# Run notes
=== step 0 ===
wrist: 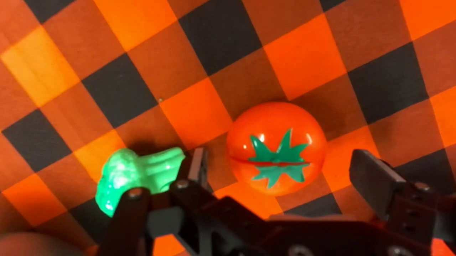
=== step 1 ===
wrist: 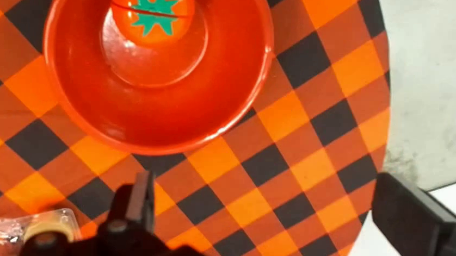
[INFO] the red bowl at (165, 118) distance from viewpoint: 332 millimetres
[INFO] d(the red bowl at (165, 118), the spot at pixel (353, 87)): 181 millimetres
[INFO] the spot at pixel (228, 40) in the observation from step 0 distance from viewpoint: 166 millimetres
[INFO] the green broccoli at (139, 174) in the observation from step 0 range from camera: 161 millimetres
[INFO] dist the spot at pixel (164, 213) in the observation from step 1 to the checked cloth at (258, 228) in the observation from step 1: 110 millimetres
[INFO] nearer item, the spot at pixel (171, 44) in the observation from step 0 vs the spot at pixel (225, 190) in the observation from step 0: the spot at pixel (171, 44) in the observation from step 0
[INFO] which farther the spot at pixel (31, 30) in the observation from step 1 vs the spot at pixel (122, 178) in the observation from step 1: the spot at pixel (122, 178) in the observation from step 1
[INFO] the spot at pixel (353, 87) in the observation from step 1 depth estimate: 389 millimetres
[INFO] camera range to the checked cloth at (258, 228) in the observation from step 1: 454 millimetres
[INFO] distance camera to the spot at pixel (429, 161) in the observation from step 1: 1386 millimetres
